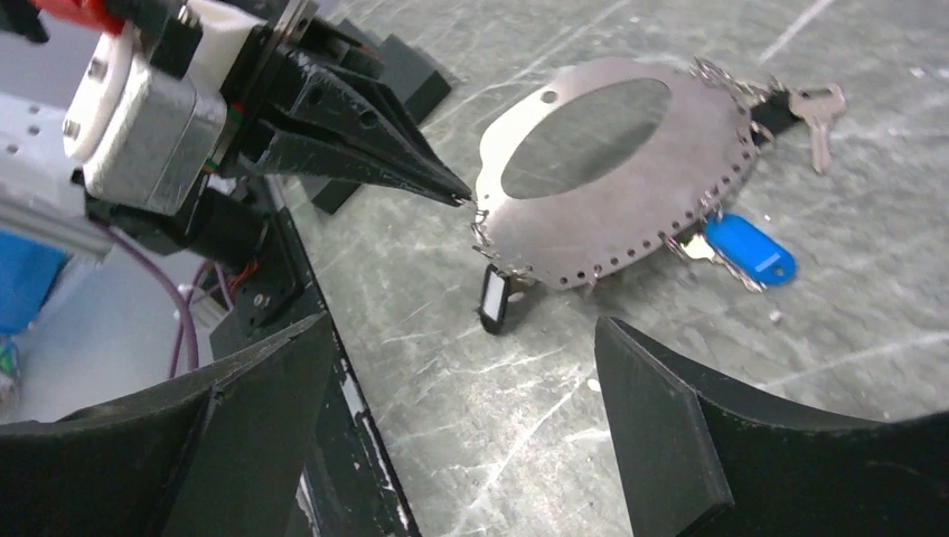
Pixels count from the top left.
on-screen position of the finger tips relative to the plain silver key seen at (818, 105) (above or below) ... below
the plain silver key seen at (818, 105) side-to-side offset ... right 0.186 meters
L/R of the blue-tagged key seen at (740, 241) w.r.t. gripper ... right
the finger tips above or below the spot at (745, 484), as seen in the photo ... above
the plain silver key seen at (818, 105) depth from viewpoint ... 0.259 meters
